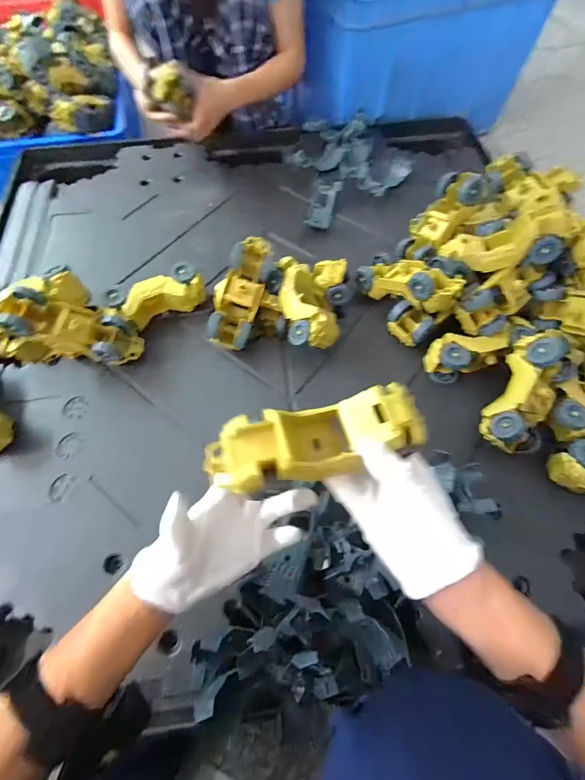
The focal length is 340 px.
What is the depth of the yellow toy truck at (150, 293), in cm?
56.2
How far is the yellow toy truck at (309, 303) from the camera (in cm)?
55.7
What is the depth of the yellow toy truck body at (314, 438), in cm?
27.4
